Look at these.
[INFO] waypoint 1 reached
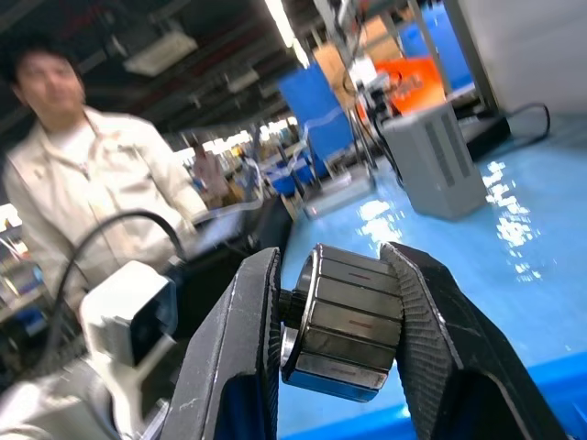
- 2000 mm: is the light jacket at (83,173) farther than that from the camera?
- No
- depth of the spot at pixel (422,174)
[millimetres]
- About 560 mm
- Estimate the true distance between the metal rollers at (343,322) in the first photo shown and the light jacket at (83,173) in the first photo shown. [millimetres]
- About 1048 mm
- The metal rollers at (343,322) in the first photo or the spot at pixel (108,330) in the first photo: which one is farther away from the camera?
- The spot at pixel (108,330) in the first photo
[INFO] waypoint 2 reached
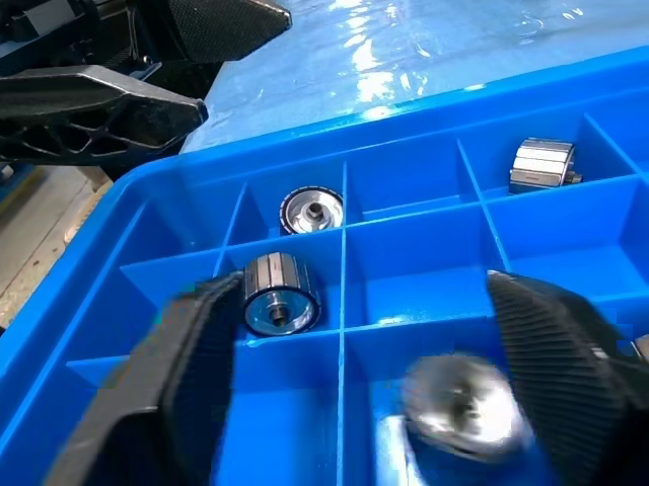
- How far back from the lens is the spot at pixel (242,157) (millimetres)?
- About 183 mm
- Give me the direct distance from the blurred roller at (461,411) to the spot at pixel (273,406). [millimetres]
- About 67 mm
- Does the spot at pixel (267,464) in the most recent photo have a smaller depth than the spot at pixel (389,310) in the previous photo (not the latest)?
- No
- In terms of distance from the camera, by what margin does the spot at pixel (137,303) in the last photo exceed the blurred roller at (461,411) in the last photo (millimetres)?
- About 69 mm
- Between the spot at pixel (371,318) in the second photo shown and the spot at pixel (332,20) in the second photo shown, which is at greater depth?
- The spot at pixel (332,20) in the second photo shown
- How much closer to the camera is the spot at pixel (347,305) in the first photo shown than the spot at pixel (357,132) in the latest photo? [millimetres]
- 90 mm
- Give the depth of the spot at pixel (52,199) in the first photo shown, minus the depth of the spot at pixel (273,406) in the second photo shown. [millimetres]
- 790 mm
